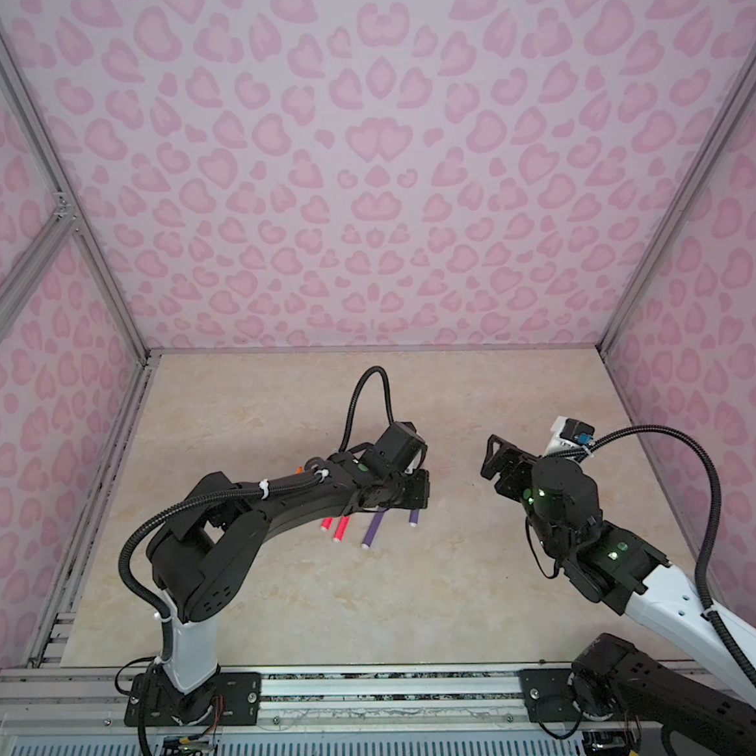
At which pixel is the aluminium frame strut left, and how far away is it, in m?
(62, 218), 0.915 m
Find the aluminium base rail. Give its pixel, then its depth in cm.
(84, 701), 76.4 cm
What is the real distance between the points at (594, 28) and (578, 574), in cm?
81.3
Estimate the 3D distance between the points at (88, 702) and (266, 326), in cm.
81.5
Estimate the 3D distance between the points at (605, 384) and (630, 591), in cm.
75.9
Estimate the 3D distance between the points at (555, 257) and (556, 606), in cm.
71.2
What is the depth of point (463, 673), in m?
0.78
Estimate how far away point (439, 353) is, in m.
1.23
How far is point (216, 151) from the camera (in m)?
0.90
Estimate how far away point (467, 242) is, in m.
1.04
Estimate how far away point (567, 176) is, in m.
0.94
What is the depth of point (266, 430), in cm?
108.5
